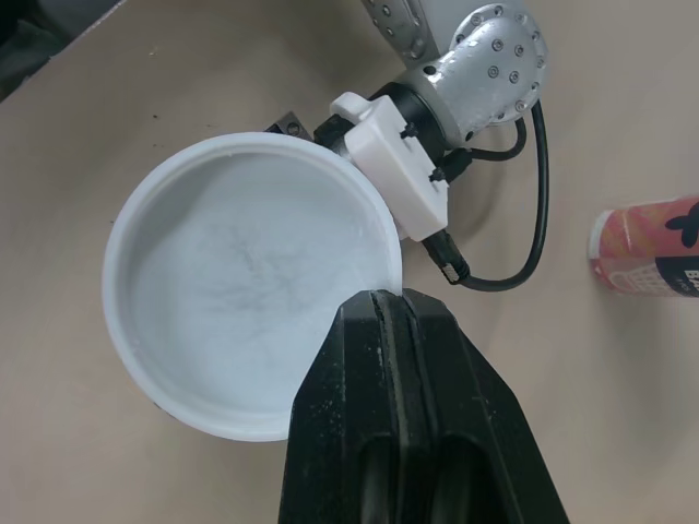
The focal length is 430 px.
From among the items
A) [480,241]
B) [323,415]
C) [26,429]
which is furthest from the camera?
[480,241]

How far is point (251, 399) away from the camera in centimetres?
10.2

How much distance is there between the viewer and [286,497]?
0.052m

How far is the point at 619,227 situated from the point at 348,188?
0.269 m

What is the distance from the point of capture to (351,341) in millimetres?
70

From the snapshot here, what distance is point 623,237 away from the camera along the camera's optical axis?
28.9cm

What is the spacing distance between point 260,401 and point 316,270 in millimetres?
35

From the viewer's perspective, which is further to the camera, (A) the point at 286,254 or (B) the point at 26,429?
(B) the point at 26,429

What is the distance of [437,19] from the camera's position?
0.606ft

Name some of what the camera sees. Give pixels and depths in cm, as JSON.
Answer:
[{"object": "white lid", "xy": [245, 278], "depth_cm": 10.8}]

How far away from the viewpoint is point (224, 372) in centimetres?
10.3

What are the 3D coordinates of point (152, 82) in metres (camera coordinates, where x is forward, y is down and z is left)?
(0.220, -0.094, 0.103)

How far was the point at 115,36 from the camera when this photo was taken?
8.47 inches

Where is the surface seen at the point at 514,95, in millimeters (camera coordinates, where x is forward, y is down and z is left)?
(195, -77, -76)

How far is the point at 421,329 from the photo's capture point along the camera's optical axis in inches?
2.84

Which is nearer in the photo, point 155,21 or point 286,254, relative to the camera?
point 286,254

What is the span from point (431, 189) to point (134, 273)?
10.5 centimetres

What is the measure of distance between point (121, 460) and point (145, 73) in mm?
201
